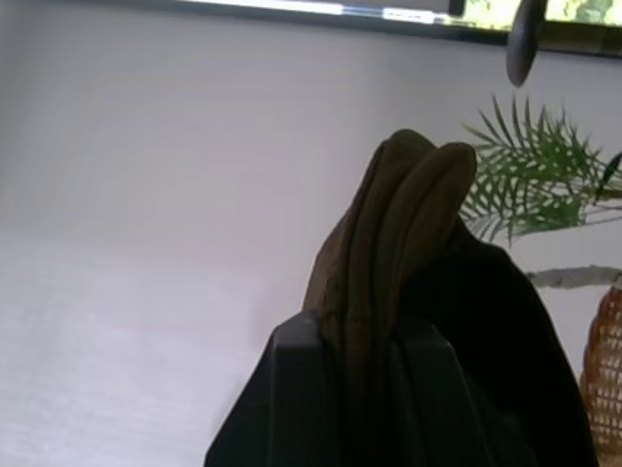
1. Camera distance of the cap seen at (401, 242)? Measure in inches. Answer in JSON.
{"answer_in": 3.5}
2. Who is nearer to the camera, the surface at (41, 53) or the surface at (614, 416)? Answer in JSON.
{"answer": "surface at (614, 416)"}
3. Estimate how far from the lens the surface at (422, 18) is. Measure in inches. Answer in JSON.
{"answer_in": 37.1}
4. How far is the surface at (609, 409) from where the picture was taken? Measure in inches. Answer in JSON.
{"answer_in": 22.0}
